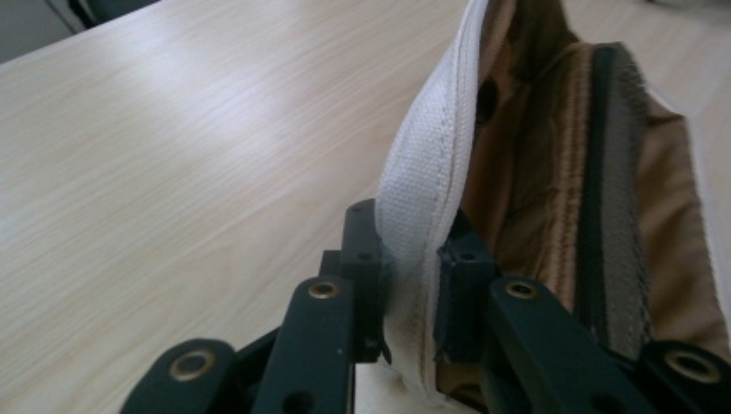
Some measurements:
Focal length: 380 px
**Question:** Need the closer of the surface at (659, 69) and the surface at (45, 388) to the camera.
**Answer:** surface at (45, 388)

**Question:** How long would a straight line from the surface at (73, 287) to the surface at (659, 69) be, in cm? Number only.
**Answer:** 40.0

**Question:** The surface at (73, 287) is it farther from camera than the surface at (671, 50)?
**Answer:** No.

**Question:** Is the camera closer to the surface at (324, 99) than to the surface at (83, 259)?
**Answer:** No.

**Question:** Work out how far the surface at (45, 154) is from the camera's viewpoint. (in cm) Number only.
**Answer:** 26.6

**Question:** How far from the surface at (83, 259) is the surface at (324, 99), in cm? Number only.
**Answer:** 18.2

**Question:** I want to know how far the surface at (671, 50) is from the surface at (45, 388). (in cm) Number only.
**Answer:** 44.1

